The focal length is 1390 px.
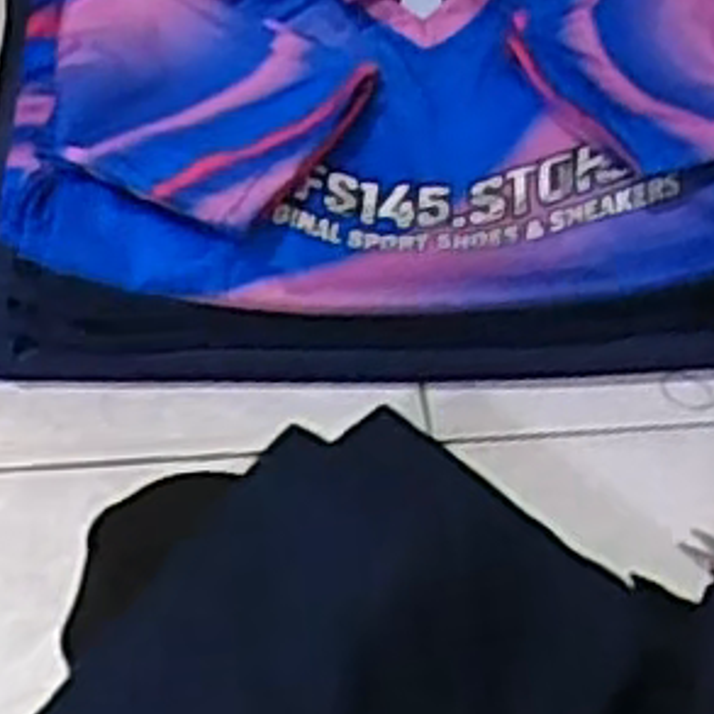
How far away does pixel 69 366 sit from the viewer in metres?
0.81

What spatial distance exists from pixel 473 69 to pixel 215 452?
311mm

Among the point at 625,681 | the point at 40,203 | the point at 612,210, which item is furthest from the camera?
the point at 612,210

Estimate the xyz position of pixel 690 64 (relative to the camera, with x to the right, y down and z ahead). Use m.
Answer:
(0.212, -0.186, 0.867)

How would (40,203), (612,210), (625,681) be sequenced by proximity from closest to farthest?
(625,681) < (40,203) < (612,210)

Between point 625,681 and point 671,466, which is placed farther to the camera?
point 671,466

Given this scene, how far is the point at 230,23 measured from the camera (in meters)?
0.90

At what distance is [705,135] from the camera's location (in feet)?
2.66

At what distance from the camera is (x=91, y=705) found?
0.56 meters

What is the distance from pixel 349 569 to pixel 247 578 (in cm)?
4.4

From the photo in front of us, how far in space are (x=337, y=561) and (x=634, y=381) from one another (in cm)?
33.0

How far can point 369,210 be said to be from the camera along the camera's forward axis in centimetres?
85.1

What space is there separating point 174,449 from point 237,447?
36 millimetres

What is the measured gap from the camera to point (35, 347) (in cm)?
79.6

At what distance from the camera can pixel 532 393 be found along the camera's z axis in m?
0.84

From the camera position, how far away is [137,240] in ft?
2.52

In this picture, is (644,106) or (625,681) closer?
(625,681)

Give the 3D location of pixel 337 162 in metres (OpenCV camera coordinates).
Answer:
(-0.012, -0.122, 0.858)

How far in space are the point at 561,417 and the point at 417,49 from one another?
267 mm

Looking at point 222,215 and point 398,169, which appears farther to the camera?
point 398,169

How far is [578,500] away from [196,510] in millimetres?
244

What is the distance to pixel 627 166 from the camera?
2.731 ft

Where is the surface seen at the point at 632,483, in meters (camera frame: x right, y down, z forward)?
(0.157, 0.072, 0.791)
